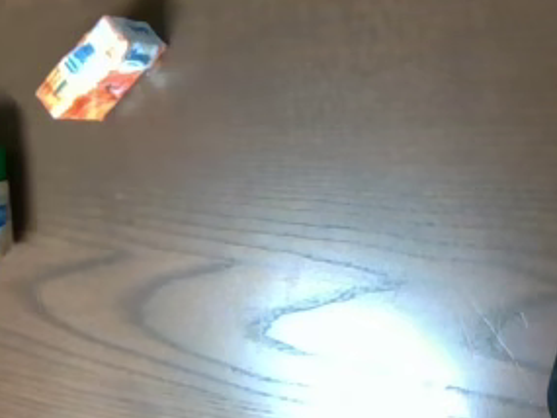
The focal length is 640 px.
1. How far away does the spot at pixel <14, 301> sit from the point where this was shot?
A: 19.5 inches B: 9.0 inches
A
2. is the spot at pixel <186, 407> further away than 31 inches from cam
A: No B: Yes
A
3. Distance from camera to the spot at pixel <364, 334>: does it exceed 10 inches?
A: Yes B: No
A
4. Find the real distance, not the image one, between the spot at pixel <298, 250> and the spot at pixel <186, 407>.
A: 9.4 inches B: 5.8 inches
B
5. Compute the depth difference, the spot at pixel <16, 331> minus the spot at pixel <298, 250>.
A: 3.3 inches B: 2.2 inches C: 5.1 inches
A
6. Q: distance between the spot at pixel <14, 301> and the spot at pixel <364, 334>?
A: 5.4 inches B: 10.9 inches C: 2.7 inches
B
